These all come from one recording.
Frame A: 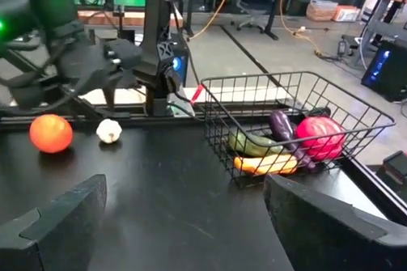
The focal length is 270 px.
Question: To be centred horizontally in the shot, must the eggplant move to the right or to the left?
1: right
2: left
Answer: 2

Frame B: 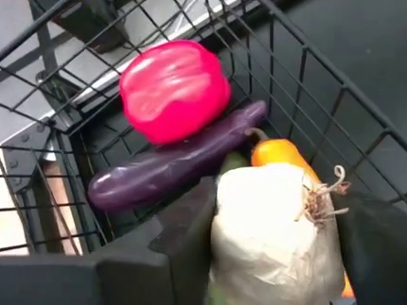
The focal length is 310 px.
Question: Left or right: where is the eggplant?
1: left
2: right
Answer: 1

